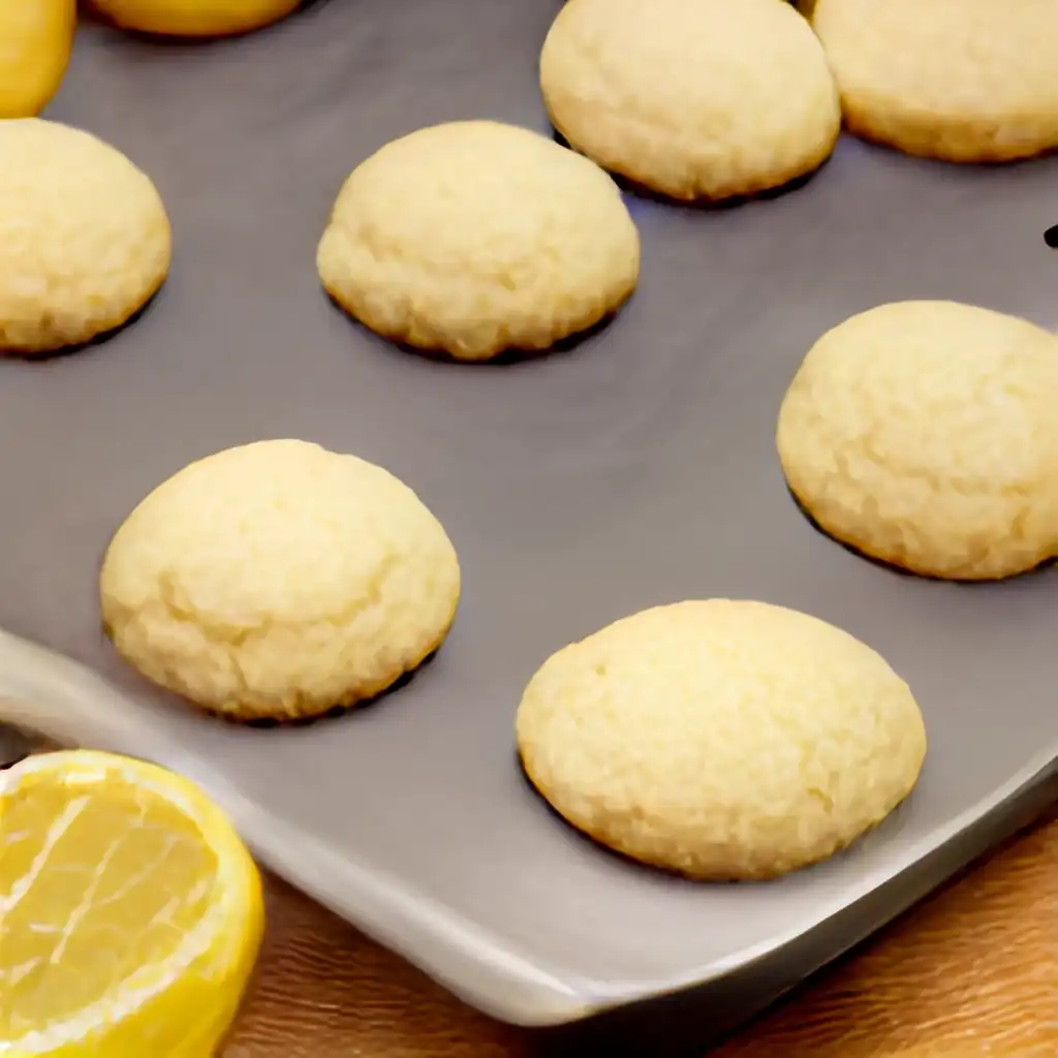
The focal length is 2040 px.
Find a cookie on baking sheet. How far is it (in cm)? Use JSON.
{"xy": [719, 739], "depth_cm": 28.3}
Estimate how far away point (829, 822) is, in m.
0.281
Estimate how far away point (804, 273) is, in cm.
36.7
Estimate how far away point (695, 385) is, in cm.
34.8
